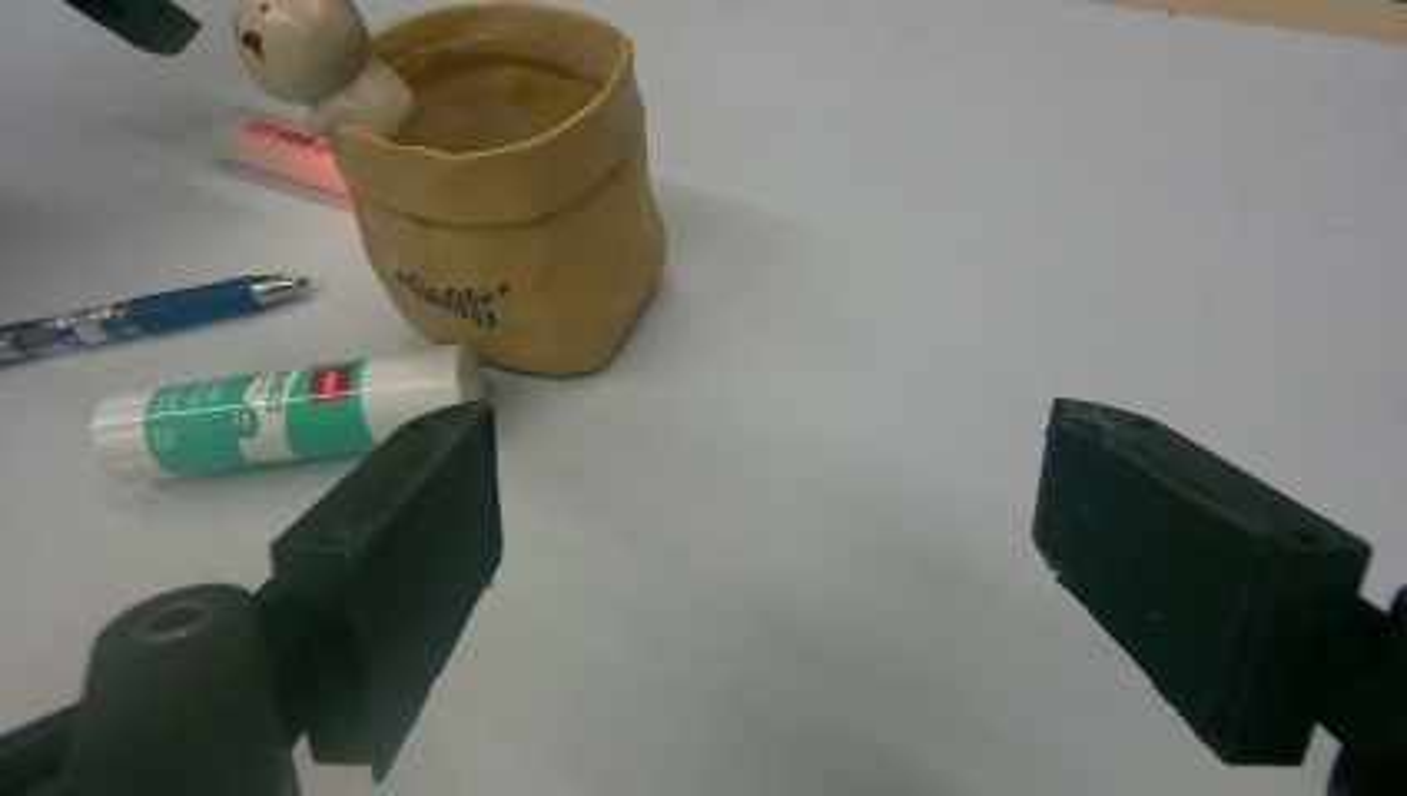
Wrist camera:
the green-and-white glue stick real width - 0.02 metres.
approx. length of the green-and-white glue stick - 0.10 metres.
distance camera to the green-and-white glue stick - 0.18 metres.
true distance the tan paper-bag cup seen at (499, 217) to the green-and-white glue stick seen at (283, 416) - 0.08 metres.
